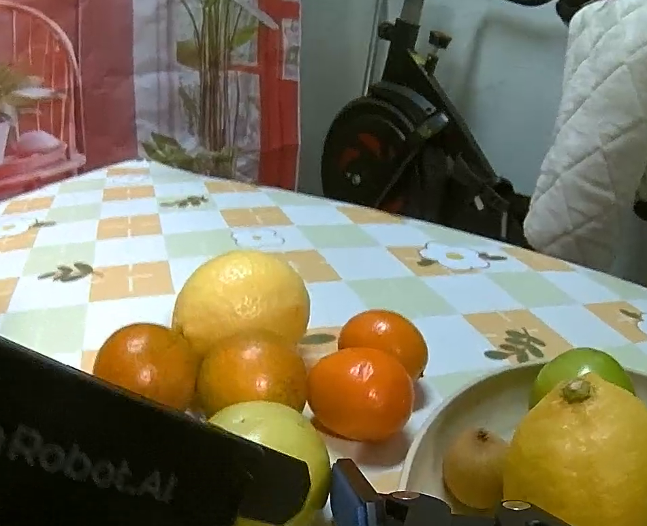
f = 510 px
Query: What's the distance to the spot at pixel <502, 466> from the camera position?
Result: 6.0 inches
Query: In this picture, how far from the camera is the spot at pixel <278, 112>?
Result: 45.5 inches
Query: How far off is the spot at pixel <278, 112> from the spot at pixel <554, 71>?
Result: 28.3 inches
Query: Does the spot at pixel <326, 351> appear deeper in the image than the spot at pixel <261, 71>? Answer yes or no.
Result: No
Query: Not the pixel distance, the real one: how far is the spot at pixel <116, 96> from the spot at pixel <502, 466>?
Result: 39.2 inches
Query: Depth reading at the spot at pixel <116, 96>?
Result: 36.7 inches
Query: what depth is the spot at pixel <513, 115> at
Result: 51.4 inches
